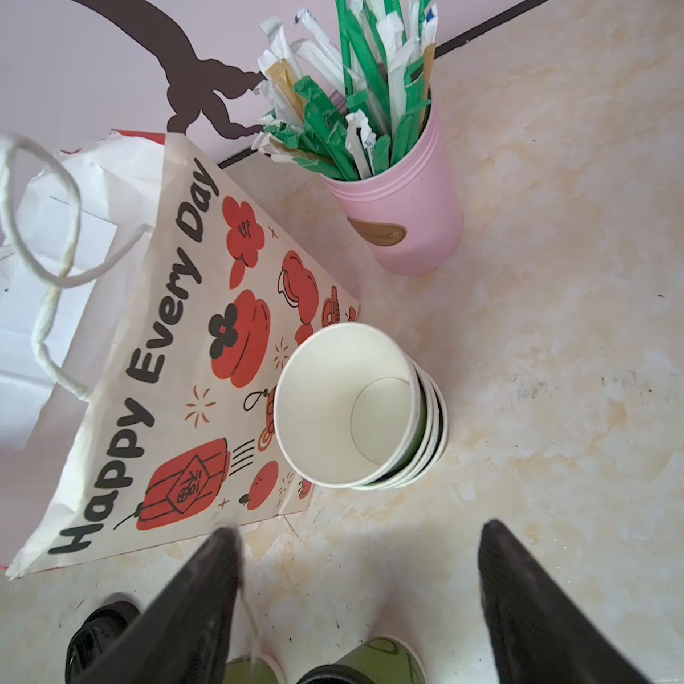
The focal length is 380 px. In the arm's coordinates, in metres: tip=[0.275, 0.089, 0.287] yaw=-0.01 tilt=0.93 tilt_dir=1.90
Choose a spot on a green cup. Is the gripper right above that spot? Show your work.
Green cup: at (381, 661)
Where the gripper would land: (481, 507)
Offset right in the image ≈ -0.072 m
Offset up in the image ≈ -0.091 m
Image right, in the arm's axes = (cos(yaw), sin(yaw)) = (cos(-0.01), sin(-0.01)) = (1.000, -0.010)
Image up, in the arm's axes = (-sin(yaw), cos(yaw)) = (0.010, 1.000)
Move = offset right × image right + offset up × image up = -0.072 × (1.000, -0.010) + (-0.091) × (0.010, 1.000) = (-0.073, -0.090) m
Goal = tip + move = (0.275, 0.089) + (-0.073, -0.090) = (0.202, -0.001) m
Distance to move = √((-0.073)² + (-0.090)²) = 0.116 m
Lined up (within 0.02 m)? 0.116 ≥ 0.02, so no
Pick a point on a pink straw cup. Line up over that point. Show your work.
Pink straw cup: at (400, 207)
Where the gripper would land: (481, 507)
Offset right in the image ≈ -0.023 m
Offset up in the image ≈ 0.211 m
Image right, in the arm's axes = (cos(yaw), sin(yaw)) = (cos(-0.01), sin(-0.01)) = (1.000, -0.010)
Image up, in the arm's axes = (-sin(yaw), cos(yaw)) = (0.010, 1.000)
Move = offset right × image right + offset up × image up = -0.023 × (1.000, -0.010) + 0.211 × (0.010, 1.000) = (-0.021, 0.211) m
Goal = tip + move = (0.275, 0.089) + (-0.021, 0.211) = (0.254, 0.300) m
Distance to move = √((-0.021)² + 0.211²) = 0.212 m
Lined up already (within 0.02 m)? 0.212 ≥ 0.02, so no
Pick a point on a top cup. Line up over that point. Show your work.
Top cup: at (347, 400)
Where the gripper would land: (481, 507)
Offset right in the image ≈ -0.080 m
Offset up in the image ≈ 0.073 m
Image right, in the arm's axes = (cos(yaw), sin(yaw)) = (cos(-0.01), sin(-0.01)) = (1.000, -0.010)
Image up, in the arm's axes = (-sin(yaw), cos(yaw)) = (0.010, 1.000)
Move = offset right × image right + offset up × image up = -0.080 × (1.000, -0.010) + 0.073 × (0.010, 1.000) = (-0.079, 0.074) m
Goal = tip + move = (0.275, 0.089) + (-0.079, 0.074) = (0.196, 0.163) m
Distance to move = √((-0.079)² + 0.074²) = 0.108 m
Lined up already (within 0.02 m)? 0.108 ≥ 0.02, so no
